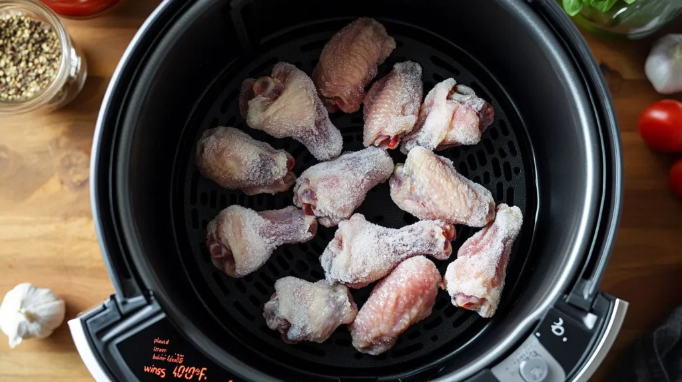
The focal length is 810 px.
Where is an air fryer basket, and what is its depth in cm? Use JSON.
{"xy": [379, 207], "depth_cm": 52.4}
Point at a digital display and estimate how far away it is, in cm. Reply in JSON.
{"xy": [168, 357], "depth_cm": 41.2}
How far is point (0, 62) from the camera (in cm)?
52.1
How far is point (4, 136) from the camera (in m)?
0.533
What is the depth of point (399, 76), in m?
0.513
